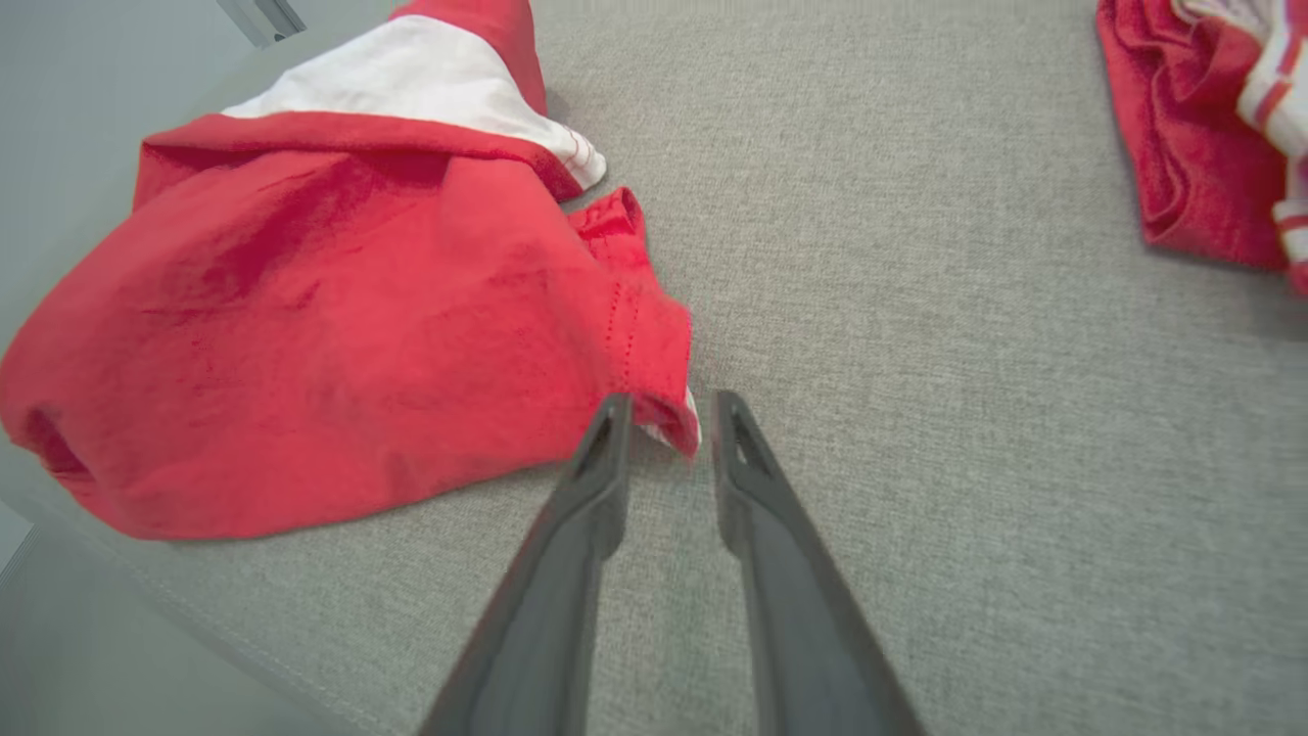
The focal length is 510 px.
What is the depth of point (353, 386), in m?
0.155
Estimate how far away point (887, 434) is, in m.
0.139
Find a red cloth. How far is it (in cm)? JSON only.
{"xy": [1210, 170], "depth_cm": 13.3}
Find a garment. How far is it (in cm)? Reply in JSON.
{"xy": [347, 330], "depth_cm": 16.6}
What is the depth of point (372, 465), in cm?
16.9
